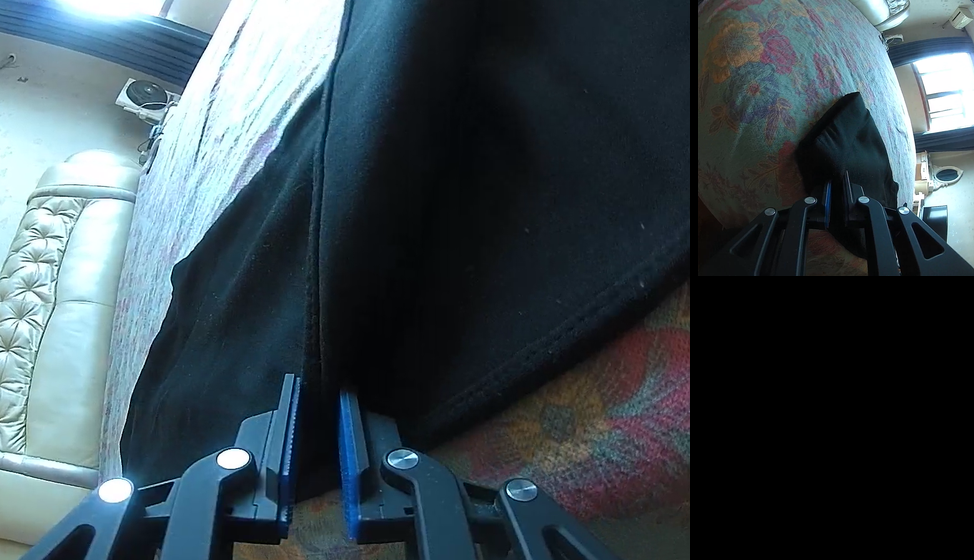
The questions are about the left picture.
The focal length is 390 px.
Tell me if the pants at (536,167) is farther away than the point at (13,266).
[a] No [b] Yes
[a] No
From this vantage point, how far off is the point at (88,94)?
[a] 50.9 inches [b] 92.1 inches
[b] 92.1 inches
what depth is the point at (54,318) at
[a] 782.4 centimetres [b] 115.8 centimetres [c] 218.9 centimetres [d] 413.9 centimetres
[b] 115.8 centimetres
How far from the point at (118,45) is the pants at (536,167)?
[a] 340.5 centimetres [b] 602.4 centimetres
[a] 340.5 centimetres
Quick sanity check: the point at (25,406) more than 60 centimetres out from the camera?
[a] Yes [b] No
[a] Yes
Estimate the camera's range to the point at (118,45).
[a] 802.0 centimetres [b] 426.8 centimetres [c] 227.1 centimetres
[c] 227.1 centimetres
